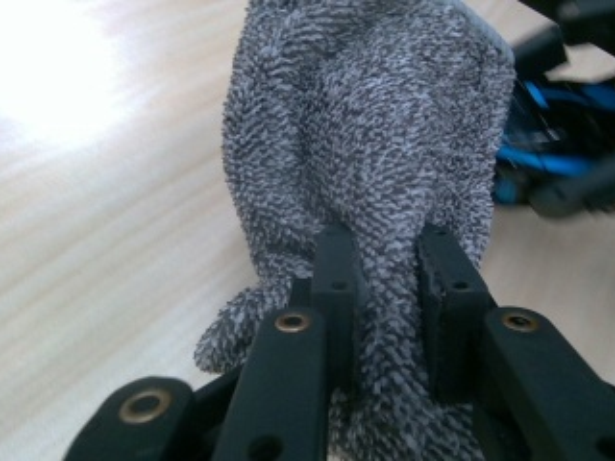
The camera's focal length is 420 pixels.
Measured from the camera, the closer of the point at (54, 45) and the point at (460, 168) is the point at (460, 168).
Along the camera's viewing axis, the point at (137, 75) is 250 mm out.
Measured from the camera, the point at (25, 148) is 209 mm away.
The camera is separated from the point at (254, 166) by 115 mm.
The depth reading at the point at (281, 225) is 111 mm.
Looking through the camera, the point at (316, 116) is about 114 mm away.
